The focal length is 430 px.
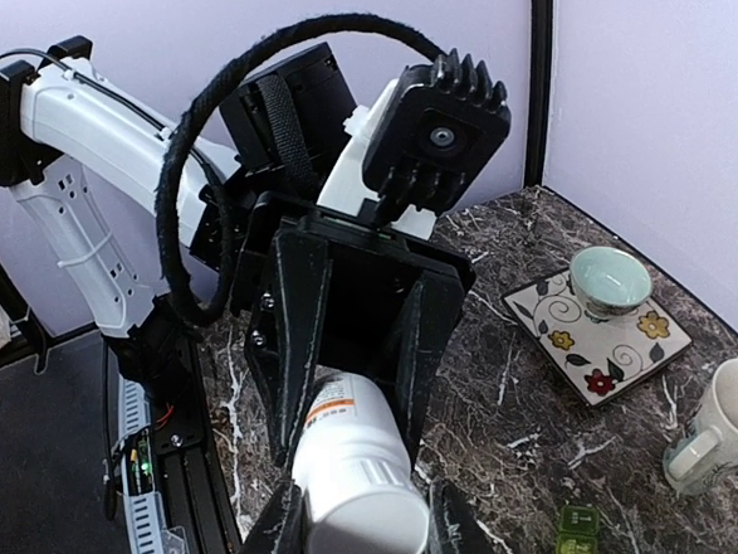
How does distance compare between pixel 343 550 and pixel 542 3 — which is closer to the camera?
pixel 343 550

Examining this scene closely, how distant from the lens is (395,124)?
0.405 ft

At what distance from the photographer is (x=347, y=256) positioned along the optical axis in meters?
0.164

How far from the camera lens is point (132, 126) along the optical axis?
252 millimetres

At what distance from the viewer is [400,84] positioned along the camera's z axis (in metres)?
0.122

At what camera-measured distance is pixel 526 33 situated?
26.88 inches

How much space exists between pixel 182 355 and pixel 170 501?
0.213 metres

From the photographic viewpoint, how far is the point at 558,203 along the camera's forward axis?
766 mm

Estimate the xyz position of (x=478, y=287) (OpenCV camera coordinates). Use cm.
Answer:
(16.0, 1.5, 61.8)

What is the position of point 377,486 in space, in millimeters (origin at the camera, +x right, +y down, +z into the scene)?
(2, 42, 81)

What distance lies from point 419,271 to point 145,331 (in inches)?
14.43

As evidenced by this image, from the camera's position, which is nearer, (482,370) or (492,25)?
(482,370)

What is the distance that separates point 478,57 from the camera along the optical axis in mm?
675

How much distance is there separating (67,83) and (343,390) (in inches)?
11.83

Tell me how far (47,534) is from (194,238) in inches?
17.47

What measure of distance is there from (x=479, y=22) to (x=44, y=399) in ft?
3.086

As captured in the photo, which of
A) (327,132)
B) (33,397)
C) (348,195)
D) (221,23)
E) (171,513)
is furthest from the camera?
(33,397)

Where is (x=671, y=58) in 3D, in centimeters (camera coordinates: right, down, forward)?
(44.4, -32.0, 46.8)

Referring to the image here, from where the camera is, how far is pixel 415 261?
170 mm

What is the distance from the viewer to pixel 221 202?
25.1 cm

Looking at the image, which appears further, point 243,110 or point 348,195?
point 243,110

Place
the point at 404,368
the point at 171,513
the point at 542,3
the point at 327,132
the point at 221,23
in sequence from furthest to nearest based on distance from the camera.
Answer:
the point at 542,3
the point at 221,23
the point at 171,513
the point at 327,132
the point at 404,368

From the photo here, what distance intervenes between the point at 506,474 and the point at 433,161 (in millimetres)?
382
